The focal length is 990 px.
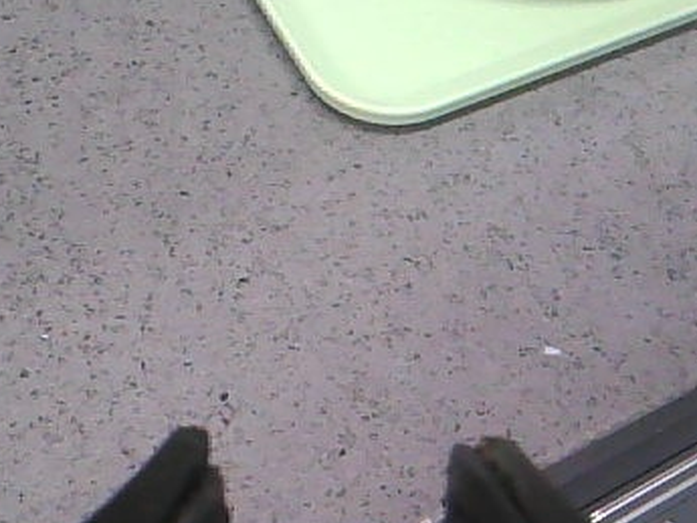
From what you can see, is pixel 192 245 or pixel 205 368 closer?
pixel 205 368

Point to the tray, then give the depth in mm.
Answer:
(399, 37), 377 mm

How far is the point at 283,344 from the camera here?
30.9 cm

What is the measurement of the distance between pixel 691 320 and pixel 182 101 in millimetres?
191

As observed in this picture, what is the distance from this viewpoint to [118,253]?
323mm

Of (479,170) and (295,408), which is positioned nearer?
(295,408)

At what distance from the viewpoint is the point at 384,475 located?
11.34 inches

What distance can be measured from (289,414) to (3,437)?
8.3cm

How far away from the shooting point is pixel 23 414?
0.956ft

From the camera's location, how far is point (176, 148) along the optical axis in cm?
34.7

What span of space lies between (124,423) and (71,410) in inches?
0.63

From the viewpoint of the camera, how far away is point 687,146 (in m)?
0.361

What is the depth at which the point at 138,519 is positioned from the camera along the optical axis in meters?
0.094

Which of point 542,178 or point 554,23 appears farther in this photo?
point 554,23

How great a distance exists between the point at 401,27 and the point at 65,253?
15.3 centimetres

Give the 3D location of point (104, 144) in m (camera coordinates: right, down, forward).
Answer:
(-0.085, -0.041, 0.347)

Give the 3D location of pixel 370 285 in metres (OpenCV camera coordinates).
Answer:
(0.007, 0.008, 0.322)

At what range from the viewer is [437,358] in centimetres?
31.0
